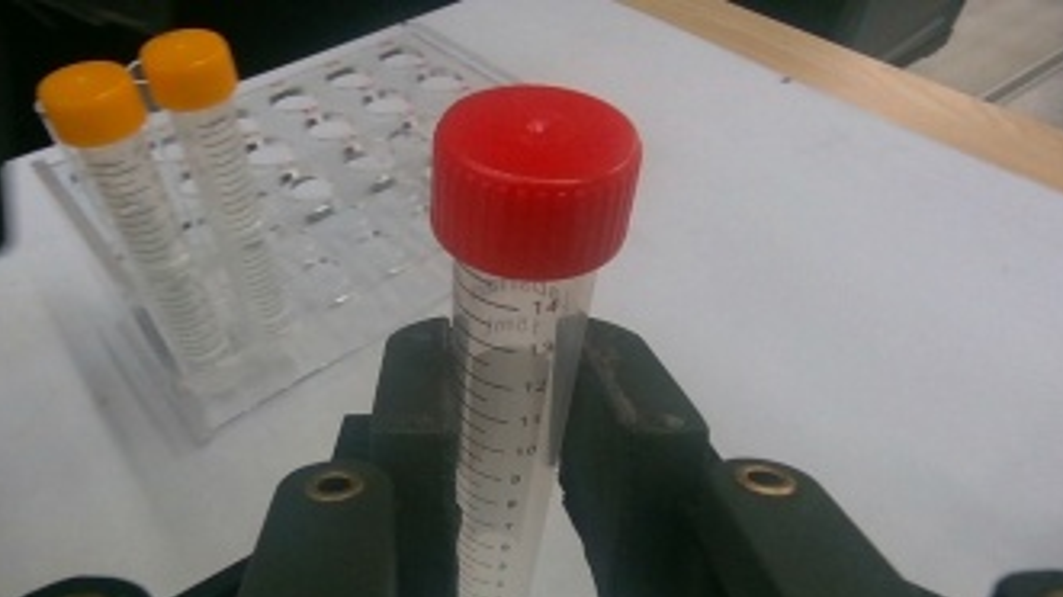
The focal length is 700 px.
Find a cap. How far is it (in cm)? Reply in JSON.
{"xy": [537, 152], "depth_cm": 6.4}
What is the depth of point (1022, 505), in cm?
21.9
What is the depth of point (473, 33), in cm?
43.4
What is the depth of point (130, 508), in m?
0.226
